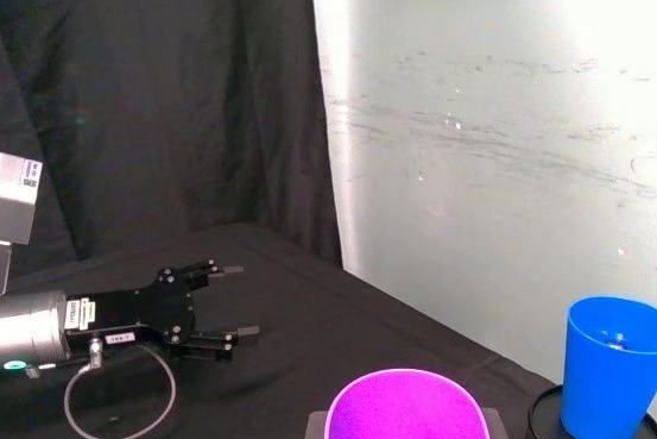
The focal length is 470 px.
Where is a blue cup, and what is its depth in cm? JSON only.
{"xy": [597, 409], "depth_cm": 27.6}
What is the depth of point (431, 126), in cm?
87.7
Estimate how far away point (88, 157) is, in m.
0.77
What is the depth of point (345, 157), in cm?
109.5
